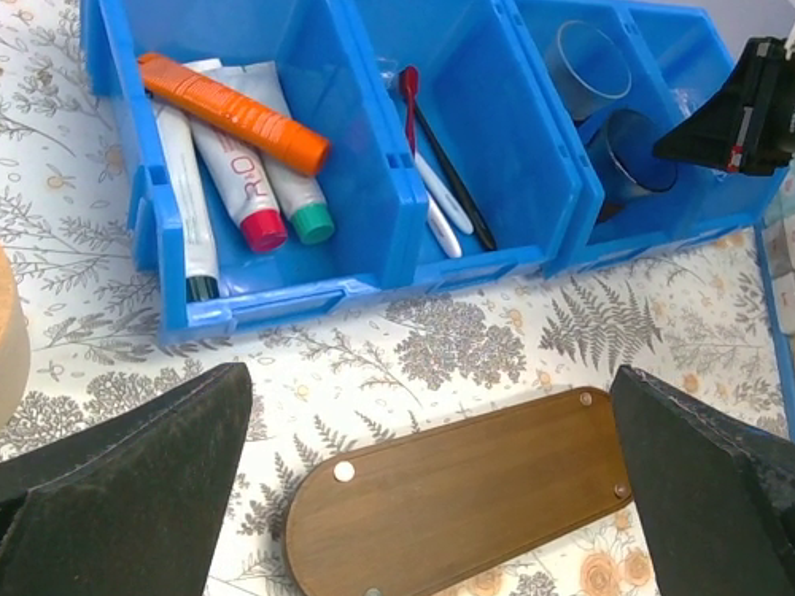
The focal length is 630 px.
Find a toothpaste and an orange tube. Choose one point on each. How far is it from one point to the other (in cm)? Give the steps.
Toothpaste: pixel (232, 159), depth ≈ 43.4 cm
Orange tube: pixel (236, 115), depth ≈ 42.4 cm
Difference in the image plane ≈ 2.9 cm
Depth difference = 43.4 - 42.4 = 1.0 cm
Straight-line distance = sqrt(difference in the image plane^2 + depth difference^2) = sqrt(2.9^2 + 1.0^2) = 3.1 cm
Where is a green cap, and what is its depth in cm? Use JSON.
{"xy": [314, 223], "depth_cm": 44.4}
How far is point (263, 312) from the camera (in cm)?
38.8
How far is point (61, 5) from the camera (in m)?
0.45
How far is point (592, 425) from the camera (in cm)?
50.4
